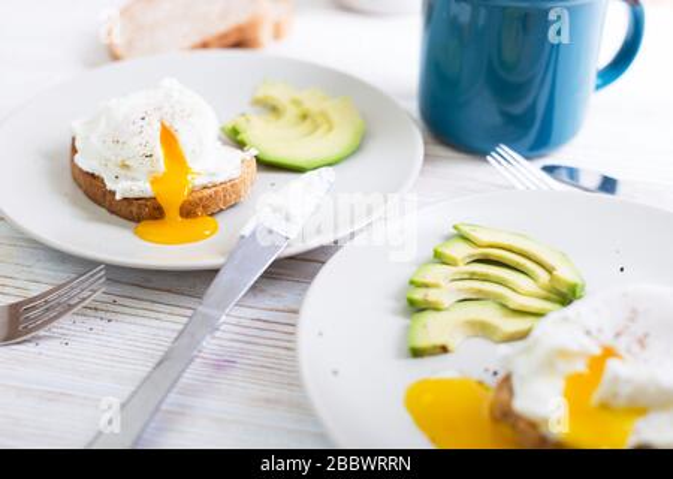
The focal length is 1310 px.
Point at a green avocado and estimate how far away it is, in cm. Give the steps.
Pixel: (476, 294)
Edge pixels: (407, 292), (561, 306)
Span in the image = √((561 − 407)² + (306 − 292)²) = 155 px
Real span ≈ 6.6 cm
Depth = focal length × real span ÷ span in the image = 1310 × 6.6 ÷ 155 = 55.8 cm
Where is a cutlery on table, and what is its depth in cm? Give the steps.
Pixel: (220, 300)
Edge pixels: (106, 446), (322, 168)
Span in the image = √((322 − 106)² + (446 − 168)²) = 352 px
Real span ≈ 15.4 cm
Depth = focal length × real span ÷ span in the image = 1310 × 15.4 ÷ 352 = 57.3 cm
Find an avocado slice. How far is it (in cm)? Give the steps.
Pixel: (482, 274)
Edge pixels: (416, 270), (564, 298)
Span in the image = √((564 − 416)² + (298 − 270)²) = 151 px
Real span ≈ 6.6 cm
Depth = focal length × real span ÷ span in the image = 1310 × 6.6 ÷ 151 = 57.3 cm
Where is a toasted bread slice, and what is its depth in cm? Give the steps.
Pixel: (151, 204)
Edge pixels: (84, 193), (247, 193)
Span in the image = 247 − 84 = 163 px
Real span ≈ 8.0 cm
Depth = focal length × real span ÷ span in the image = 1310 × 8.0 ÷ 163 = 64.3 cm
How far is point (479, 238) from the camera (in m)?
0.586
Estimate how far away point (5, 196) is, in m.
0.639
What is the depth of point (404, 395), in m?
0.522
